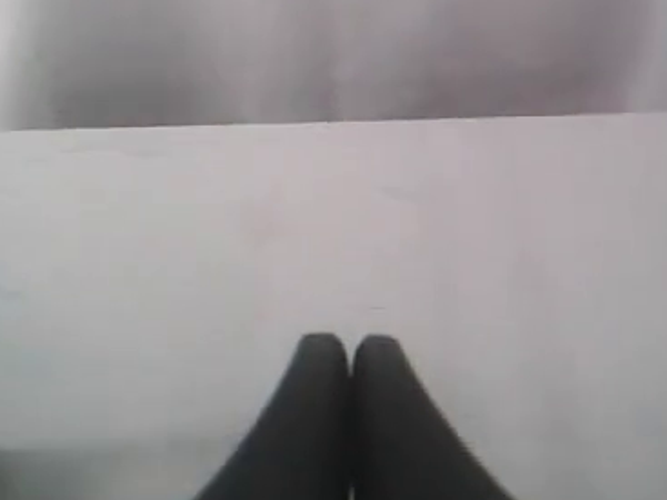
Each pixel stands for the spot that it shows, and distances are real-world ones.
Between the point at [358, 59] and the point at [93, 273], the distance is 25.6 centimeters.
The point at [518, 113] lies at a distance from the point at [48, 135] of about 35.9 centimeters.
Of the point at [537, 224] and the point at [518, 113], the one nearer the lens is the point at [537, 224].
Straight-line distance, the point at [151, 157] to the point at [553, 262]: 28.9 centimeters.
